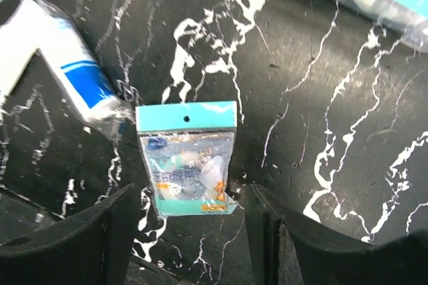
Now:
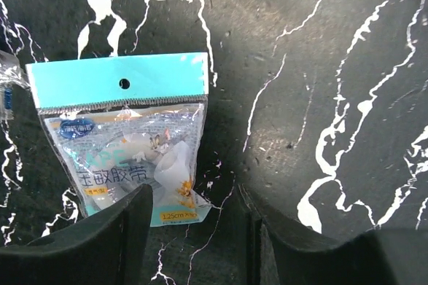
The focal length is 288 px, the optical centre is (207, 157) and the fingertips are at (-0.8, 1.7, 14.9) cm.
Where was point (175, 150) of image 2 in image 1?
[213, 161]
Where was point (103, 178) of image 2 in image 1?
[167, 177]
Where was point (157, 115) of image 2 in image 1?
[205, 138]
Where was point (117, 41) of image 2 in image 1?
[185, 95]
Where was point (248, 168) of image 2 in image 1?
[265, 179]
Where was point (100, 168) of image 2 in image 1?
[167, 170]
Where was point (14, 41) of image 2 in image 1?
[128, 95]
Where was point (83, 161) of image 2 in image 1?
[157, 165]
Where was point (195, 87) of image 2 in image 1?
[229, 122]
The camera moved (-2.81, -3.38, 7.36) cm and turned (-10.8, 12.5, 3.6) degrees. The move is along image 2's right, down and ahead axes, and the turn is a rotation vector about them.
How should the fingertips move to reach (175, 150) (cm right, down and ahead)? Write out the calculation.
Same point in image 1: (213, 161)
Lens distortion: small
Without the rotation = (213, 161) rotated by (10.8, -12.5, -3.6) degrees = (147, 107)
Shift in y = 107 - 150 = -43 px
Pixels from centre = 107 - 157 = -50 px
Depth = (focal length · move down - pixels from centre · move ahead) / shift = (288 · (-3.38) - (-50) · 7.36) / (-43) = (-973.44 - (-368)) / (-43) = -605.44 / (-43) = 14.1 cm
Right of the camera = (x - centre x) · depth / focal length = (175 - 207) · 14.1 / 288 = -1.6 cm
Down from the camera = (y - centre y) · depth / focal length = (150 - 157) · 14.1 / 288 = -0.3 cm
From the fingertips = (right, down, depth) - fingertips = (-1.6, -0.3, 14.1) - (-0.8, 1.7, 14.9) = (-0.8, -2.0, -0.8) cm
Between the fingers? no
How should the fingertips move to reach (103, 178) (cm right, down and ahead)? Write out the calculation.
Same point in image 1: (167, 177)
Lens distortion: small
Without the rotation = (167, 177) rotated by (10.8, -12.5, -3.6) degrees = (99, 127)
Shift in y = 127 - 178 = -51 px
Pixels from centre = 127 - 157 = -30 px
Depth = (focal length · move down - pixels from centre · move ahead) / shift = (288 · (-3.38) - (-30) · 7.36) / (-51) = (-973.44 - (-220.8)) / (-51) = -752.64 / (-51) = 14.8 cm
Right of the camera = (x - centre x) · depth / focal length = (103 - 207) · 14.8 / 288 = -5.3 cm
Down from the camera = (y - centre y) · depth / focal length = (178 - 157) · 14.8 / 288 = 1.1 cm
From the fingertips = (right, down, depth) - fingertips = (-5.3, 1.1, 14.8) - (-0.8, 1.7, 14.9) = (-4.5, -0.6, -0.1) cm
Between the fingers? maybe
